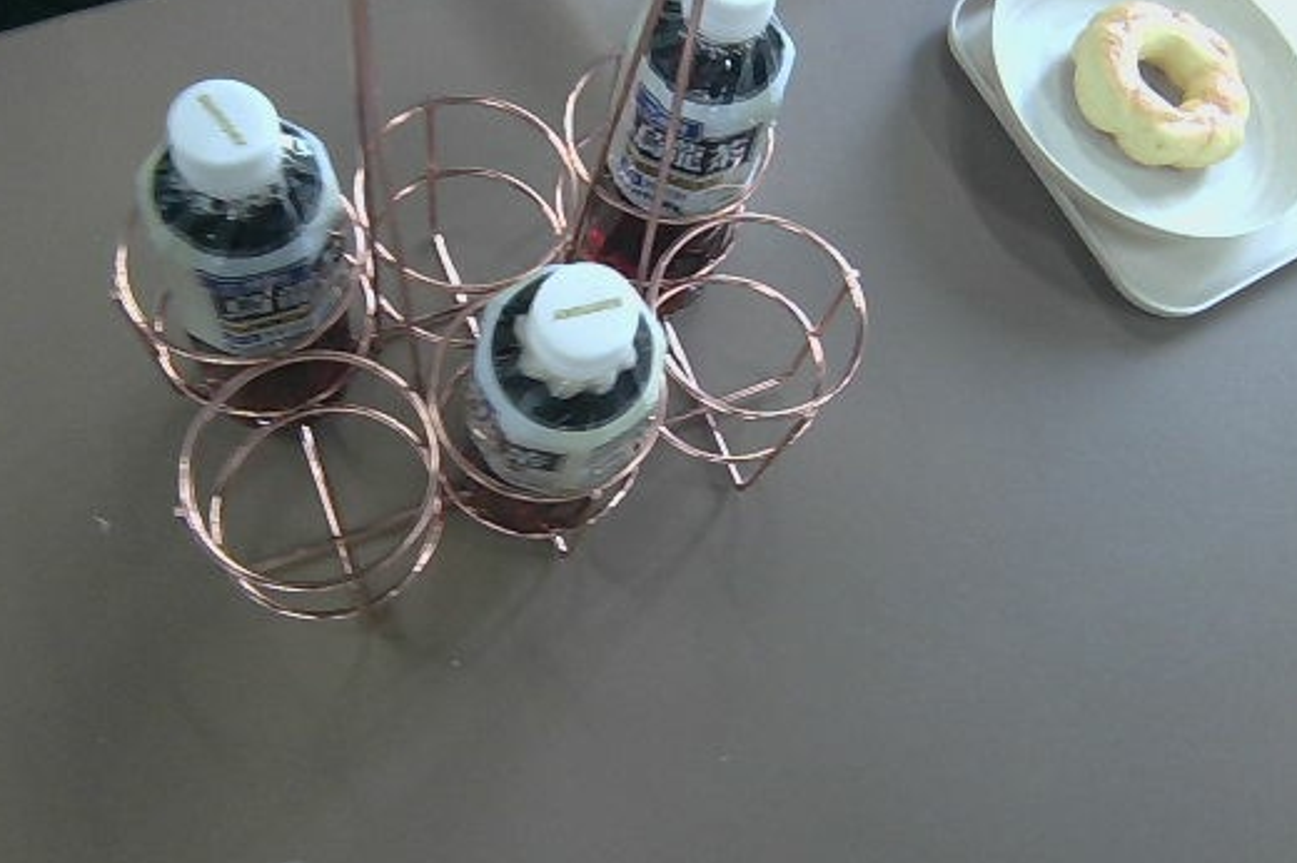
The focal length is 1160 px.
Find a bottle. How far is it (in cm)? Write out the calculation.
Location: (564, 382)
Opposite edges: (470, 379), (662, 379)
Apparent size = 662 − 470 = 192 px
Real size ≈ 6.8 cm
Depth = focal length × real size ÷ apparent size = 1160 × 6.8 ÷ 192 = 41.1 cm
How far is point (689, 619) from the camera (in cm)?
52.5
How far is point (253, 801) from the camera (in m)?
0.48
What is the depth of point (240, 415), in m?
0.51
